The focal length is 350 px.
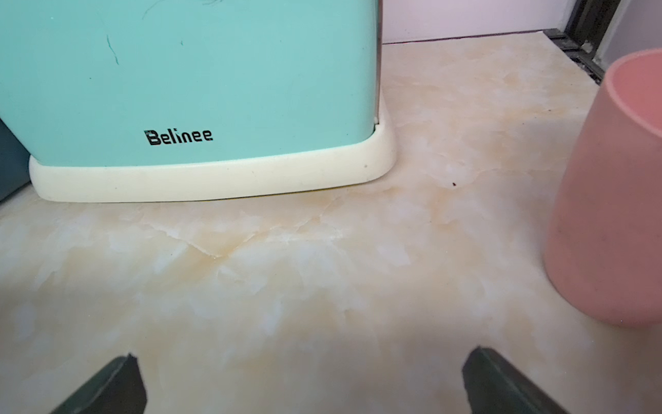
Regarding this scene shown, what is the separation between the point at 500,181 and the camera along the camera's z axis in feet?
0.869

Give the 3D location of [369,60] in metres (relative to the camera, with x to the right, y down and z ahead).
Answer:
(0.022, -0.081, 0.201)

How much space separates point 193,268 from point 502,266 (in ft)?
0.637

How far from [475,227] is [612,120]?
0.369 ft

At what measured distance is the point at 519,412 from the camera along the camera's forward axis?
3.28 inches

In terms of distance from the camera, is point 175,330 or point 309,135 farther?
point 309,135

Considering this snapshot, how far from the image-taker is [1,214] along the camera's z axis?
0.263m

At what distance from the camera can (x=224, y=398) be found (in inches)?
7.01

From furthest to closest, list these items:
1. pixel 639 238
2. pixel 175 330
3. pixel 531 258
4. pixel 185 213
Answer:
pixel 185 213 > pixel 531 258 > pixel 175 330 > pixel 639 238

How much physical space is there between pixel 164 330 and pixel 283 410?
0.268ft

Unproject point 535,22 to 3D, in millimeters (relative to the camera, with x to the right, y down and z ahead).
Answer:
(267, -226, 458)

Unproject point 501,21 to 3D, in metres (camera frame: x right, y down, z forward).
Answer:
(0.222, -0.229, 0.455)

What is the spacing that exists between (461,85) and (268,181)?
0.227 meters

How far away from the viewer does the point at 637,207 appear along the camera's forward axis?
0.143 m

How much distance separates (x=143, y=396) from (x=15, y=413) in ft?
0.475

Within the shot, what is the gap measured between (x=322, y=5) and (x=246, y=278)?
156 mm

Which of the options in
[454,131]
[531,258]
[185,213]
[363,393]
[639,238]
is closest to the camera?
[639,238]

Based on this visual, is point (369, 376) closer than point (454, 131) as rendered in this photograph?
Yes

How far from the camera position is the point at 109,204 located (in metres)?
0.267

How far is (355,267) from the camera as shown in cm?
22.4

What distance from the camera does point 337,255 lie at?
0.229m

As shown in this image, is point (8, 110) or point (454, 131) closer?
point (8, 110)

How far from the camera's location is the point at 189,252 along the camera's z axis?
0.234m
